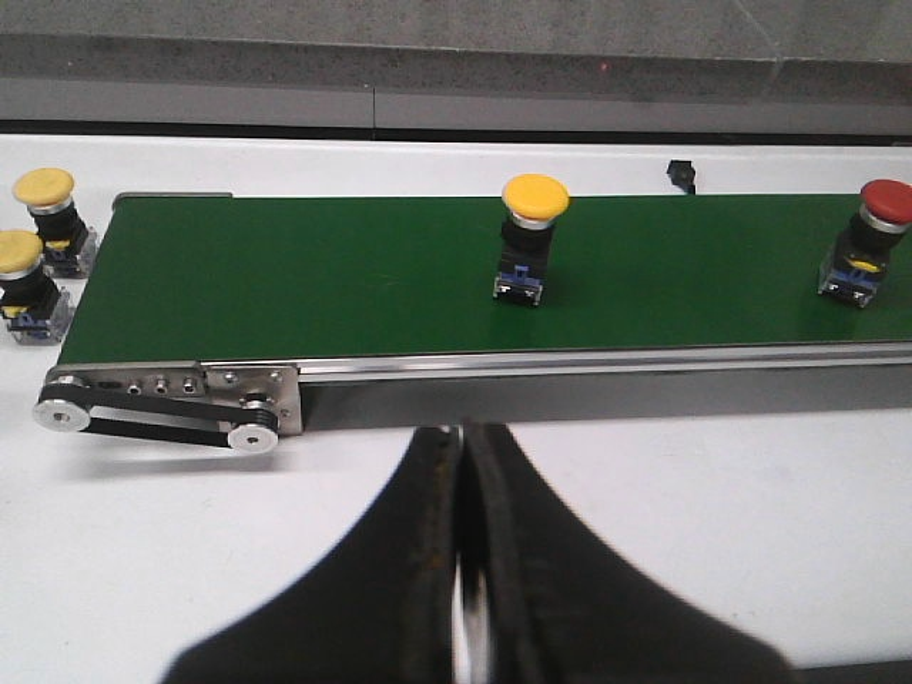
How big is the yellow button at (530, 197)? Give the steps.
Actual size ≈ 3.7 cm
Edges: (503, 197), (569, 197)
Size in pixels = 569 − 503 = 66 px
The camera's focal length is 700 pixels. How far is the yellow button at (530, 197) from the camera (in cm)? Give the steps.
Depth = focal length × actual size / size in pixels = 700 × 3.7 / 66 = 39.2 cm
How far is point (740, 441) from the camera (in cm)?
45.9
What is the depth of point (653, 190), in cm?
65.1
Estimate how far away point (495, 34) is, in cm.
63.3
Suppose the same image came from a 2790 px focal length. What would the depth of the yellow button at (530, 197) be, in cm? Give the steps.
Depth = focal length × actual size / size in pixels = 2790 × 3.7 / 66 = 156.4 cm
